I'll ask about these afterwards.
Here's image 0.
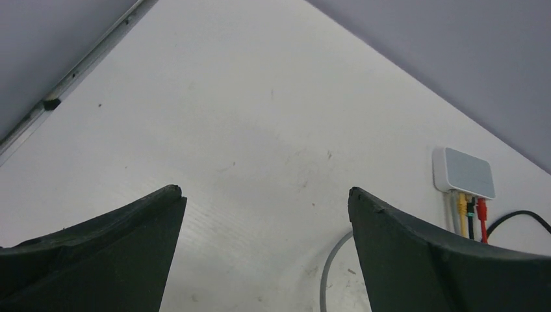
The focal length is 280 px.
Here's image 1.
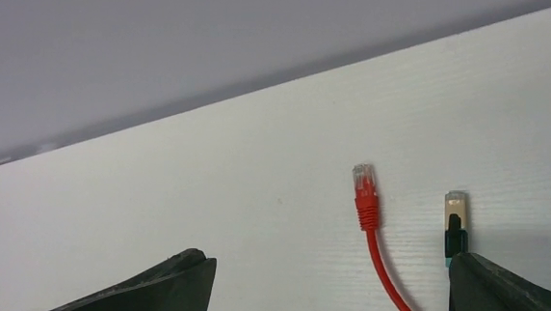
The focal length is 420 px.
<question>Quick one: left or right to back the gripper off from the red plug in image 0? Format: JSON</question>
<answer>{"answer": "left"}</answer>
